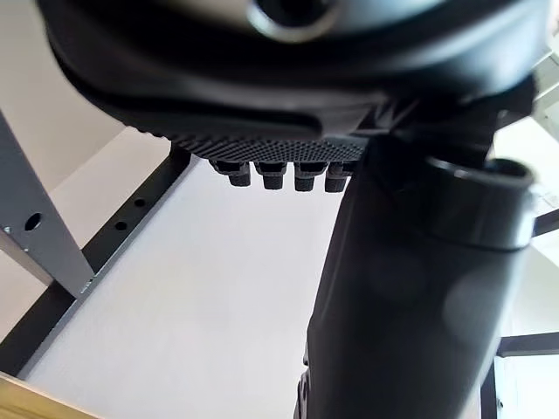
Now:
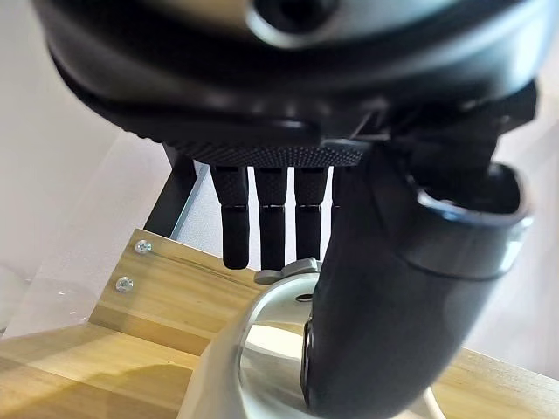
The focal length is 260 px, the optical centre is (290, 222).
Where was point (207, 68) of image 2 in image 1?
on the gripper
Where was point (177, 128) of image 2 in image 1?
on the gripper
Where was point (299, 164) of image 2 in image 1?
on the gripper
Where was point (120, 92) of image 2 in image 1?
on the gripper
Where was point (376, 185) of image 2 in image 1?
on the gripper
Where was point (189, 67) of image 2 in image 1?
on the gripper
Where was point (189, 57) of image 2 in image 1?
on the gripper
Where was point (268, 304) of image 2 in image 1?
out of view
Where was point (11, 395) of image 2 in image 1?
out of view
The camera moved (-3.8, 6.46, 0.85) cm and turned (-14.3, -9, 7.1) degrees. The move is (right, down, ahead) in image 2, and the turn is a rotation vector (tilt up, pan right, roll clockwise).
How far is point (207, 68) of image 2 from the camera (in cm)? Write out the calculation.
Match in image 1: it moves with the camera, so can't triangulate
Estimated depth ≈ 4.5 cm
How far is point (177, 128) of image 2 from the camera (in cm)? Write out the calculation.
Match in image 1: it moves with the camera, so can't triangulate
Estimated depth ≈ 5.6 cm
